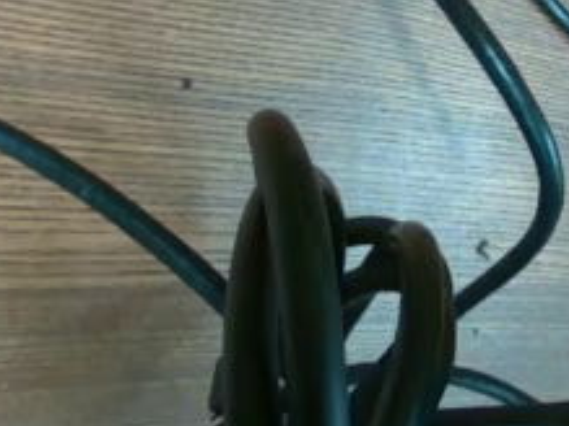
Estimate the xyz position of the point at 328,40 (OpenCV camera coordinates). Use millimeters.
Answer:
(14, -52, 261)

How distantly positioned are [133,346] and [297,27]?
0.11m

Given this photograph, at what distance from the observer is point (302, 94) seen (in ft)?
0.85

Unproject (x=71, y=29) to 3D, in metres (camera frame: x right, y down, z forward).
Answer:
(-0.054, -0.046, 0.222)

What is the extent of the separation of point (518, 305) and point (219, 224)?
0.14m

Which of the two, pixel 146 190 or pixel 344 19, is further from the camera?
pixel 344 19

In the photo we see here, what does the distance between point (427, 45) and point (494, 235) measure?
3.07 inches

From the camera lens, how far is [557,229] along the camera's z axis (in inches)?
13.04

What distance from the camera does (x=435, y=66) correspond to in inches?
11.16

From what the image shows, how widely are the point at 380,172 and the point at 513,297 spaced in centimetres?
8.6

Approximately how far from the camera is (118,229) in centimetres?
23.9

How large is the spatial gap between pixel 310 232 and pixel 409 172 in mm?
195

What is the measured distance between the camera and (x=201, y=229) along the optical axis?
0.25m

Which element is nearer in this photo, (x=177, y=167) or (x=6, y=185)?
(x=6, y=185)

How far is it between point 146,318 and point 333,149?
0.08 meters

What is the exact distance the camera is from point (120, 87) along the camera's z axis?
232mm

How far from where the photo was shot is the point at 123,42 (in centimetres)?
22.9

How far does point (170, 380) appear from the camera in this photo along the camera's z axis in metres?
0.26

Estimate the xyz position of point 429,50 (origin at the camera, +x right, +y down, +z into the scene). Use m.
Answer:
(0.048, -0.052, 0.281)

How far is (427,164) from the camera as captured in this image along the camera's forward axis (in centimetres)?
29.0
